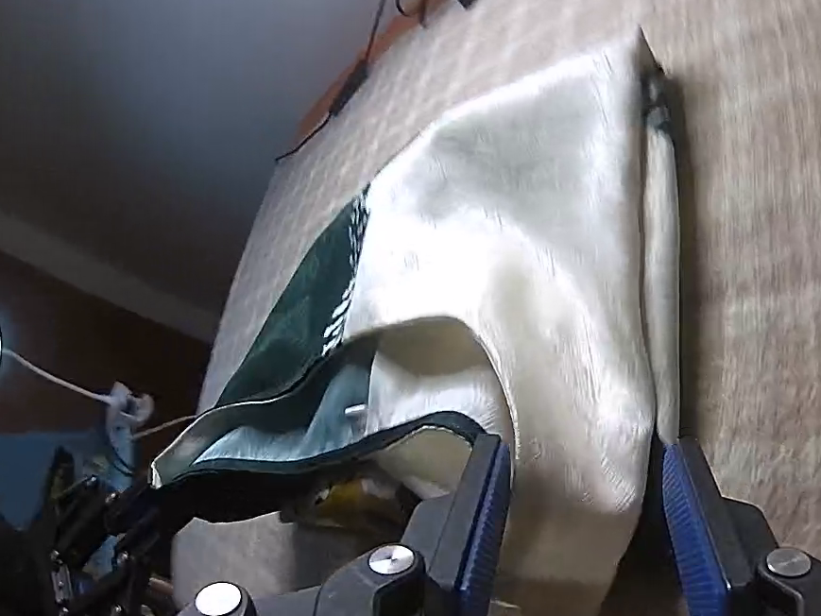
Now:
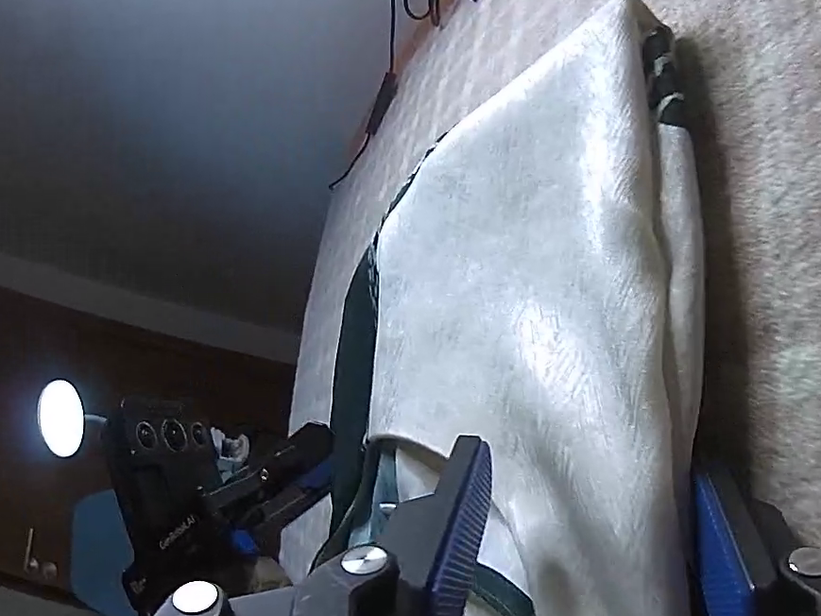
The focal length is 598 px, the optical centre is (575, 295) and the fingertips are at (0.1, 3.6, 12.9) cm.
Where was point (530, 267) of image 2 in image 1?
[527, 226]
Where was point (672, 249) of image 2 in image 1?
[651, 230]
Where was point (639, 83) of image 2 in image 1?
[636, 104]
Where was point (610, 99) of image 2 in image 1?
[612, 112]
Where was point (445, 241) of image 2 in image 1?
[448, 190]
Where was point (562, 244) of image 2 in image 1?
[559, 212]
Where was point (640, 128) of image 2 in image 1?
[633, 139]
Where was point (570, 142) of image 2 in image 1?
[573, 136]
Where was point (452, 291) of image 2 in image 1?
[448, 232]
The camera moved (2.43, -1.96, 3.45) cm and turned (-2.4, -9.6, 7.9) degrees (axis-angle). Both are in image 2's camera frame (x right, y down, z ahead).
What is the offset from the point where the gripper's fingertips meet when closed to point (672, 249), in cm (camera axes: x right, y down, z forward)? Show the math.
Match in image 1: (651, 230)
Lens distortion: small
With the camera's turn undone = (651, 230) rotated by (2.4, 9.6, -7.9) degrees = (744, 184)
Disparity in x = 744 − 672 = 72 px
Pixels from centre = 744 − 575 = 169 px
Depth = (focal length × move right − pixels from centre × move ahead) / disparity = (598 × 2.43 − 169 × 3.45) / 72 = (1453.14 − 583.05) / 72 = 870.09 / 72 = 12.1 cm
Right of the camera = (x − centre x) × depth / focal length = (672 − 575) × 12.1 / 598 = 2.0 cm
Down from the camera = (y − centre y) × depth / focal length = (249 − 295) × 12.1 / 598 = -0.9 cm
From the fingertips = (right, down, depth) − fingertips = (2.0, -0.9, 12.1) − (0.1, 3.6, 12.9) = (1.9, -4.5, -0.8) cm
Is that point where the fingertips would close? no
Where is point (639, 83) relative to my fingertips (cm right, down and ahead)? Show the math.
Match in image 1: (636, 104)
Lens distortion: small
With the camera's turn undone = (636, 104) rotated by (2.4, 9.6, -7.9) degrees = (711, 56)
Disparity in x = 711 − 639 = 72 px
Pixels from centre = 711 − 575 = 136 px
Depth = (focal length × move right − pixels from centre × move ahead) / disparity = (598 × 2.43 − 136 × 3.45) / 72 = (1453.14 − 469.2) / 72 = 983.94 / 72 = 13.7 cm
Right of the camera ≈ 1.5 cm
Down from the camera ≈ -5.1 cm
From the fingertips = (right, down, depth) − fingertips = (1.5, -5.1, 13.7) − (0.1, 3.6, 12.9) = (1.4, -8.7, 0.8) cm
Is that point where the fingertips would close? no
